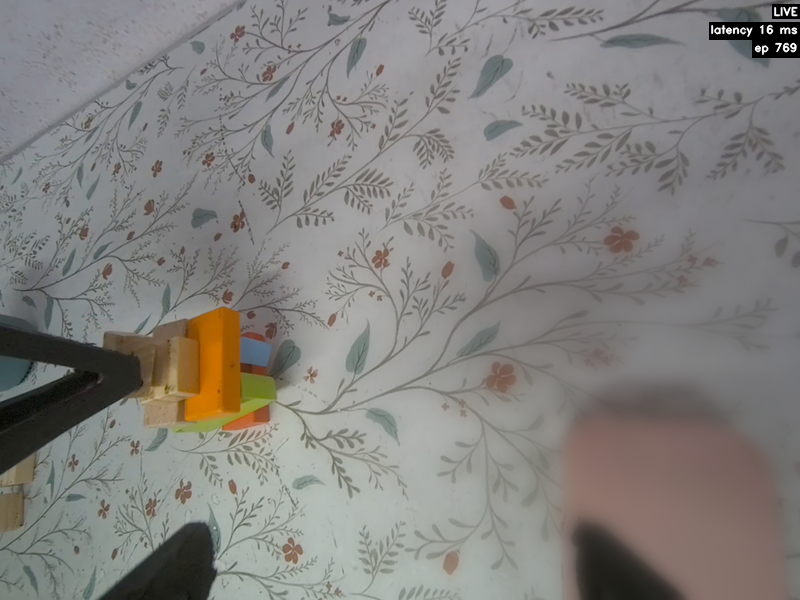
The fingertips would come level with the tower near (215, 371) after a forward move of 5 in.
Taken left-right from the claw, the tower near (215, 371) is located 4 in left.
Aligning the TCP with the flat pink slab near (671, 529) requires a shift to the right.
